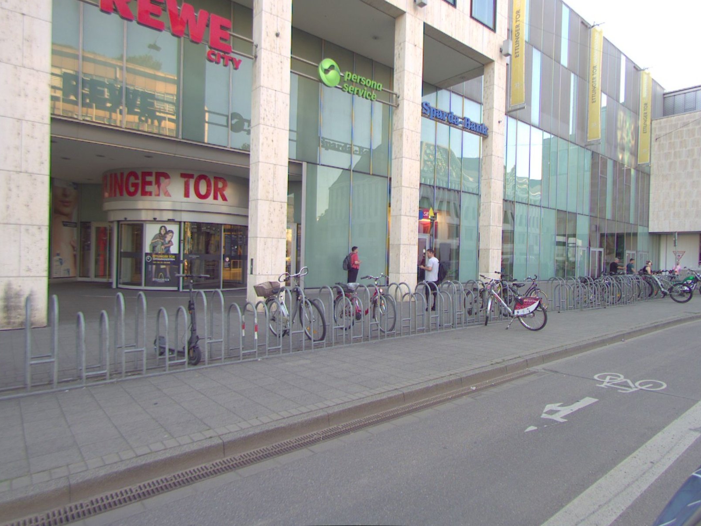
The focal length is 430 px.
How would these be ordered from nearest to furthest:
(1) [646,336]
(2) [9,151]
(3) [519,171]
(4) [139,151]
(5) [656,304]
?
(2) [9,151] → (1) [646,336] → (4) [139,151] → (5) [656,304] → (3) [519,171]

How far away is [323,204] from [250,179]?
529 cm

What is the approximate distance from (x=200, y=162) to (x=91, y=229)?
27.0ft

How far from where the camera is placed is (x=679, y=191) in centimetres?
3702

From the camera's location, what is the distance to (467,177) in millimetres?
21457

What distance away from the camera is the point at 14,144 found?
7.83 m

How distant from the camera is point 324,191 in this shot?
16151mm

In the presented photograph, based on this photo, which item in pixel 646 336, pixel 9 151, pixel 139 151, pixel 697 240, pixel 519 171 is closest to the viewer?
pixel 9 151

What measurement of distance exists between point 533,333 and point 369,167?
10.8 meters

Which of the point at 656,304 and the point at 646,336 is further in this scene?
the point at 656,304

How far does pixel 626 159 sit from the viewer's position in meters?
34.4

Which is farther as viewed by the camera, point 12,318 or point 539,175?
point 539,175

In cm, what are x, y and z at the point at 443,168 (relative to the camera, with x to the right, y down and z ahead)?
(441, -431, 2044)

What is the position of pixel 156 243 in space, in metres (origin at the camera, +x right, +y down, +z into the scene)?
(-6.85, -0.64, 15.46)

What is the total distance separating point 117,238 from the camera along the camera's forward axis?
18.9 m

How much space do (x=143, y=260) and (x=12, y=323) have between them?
779cm

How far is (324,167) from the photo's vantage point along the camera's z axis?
16085 mm

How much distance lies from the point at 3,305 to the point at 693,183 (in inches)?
1802

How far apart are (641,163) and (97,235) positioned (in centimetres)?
4016

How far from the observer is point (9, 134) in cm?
781

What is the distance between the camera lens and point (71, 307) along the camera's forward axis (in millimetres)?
10667

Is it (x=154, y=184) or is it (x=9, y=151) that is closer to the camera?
(x=9, y=151)

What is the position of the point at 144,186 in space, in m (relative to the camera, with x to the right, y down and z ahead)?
(-7.05, -2.51, 15.02)
